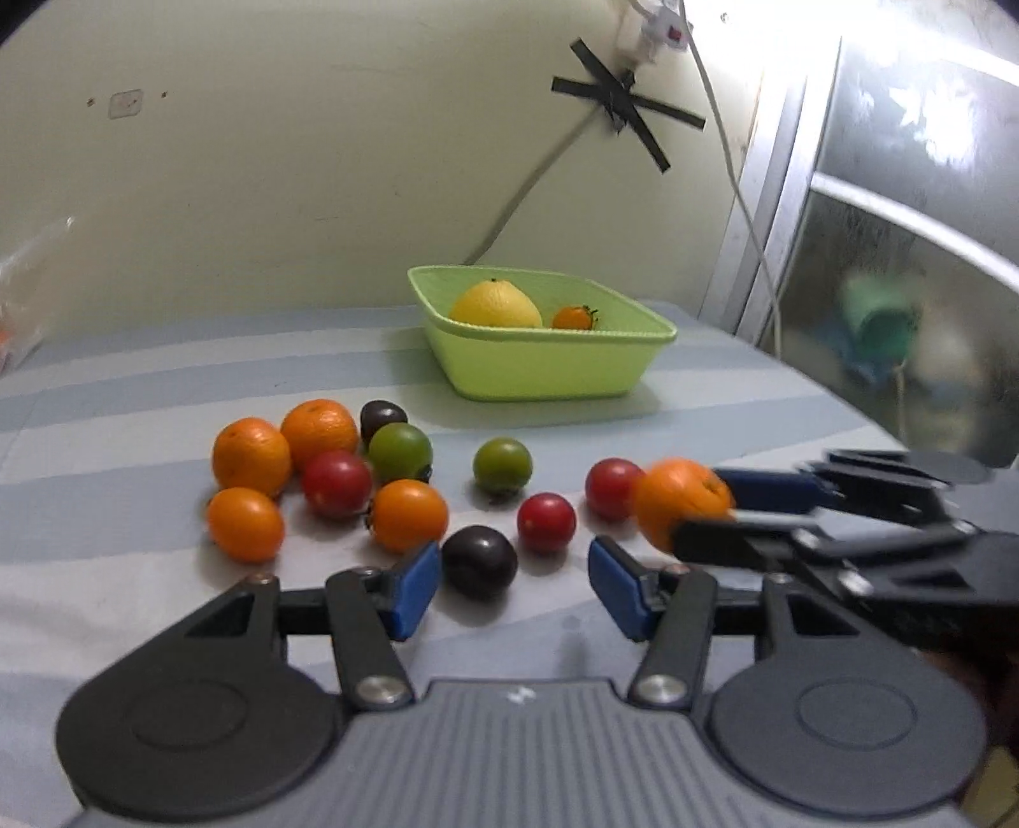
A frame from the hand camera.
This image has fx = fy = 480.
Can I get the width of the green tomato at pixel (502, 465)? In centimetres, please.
About 2.7 centimetres
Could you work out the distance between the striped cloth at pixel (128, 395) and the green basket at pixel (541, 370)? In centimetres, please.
About 28.1 centimetres
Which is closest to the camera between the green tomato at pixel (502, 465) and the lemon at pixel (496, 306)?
The green tomato
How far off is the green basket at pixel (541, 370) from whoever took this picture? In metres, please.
About 0.287 metres
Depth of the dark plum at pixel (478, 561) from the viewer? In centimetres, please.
About 16.6 centimetres
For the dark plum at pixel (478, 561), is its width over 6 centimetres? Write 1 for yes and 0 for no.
0
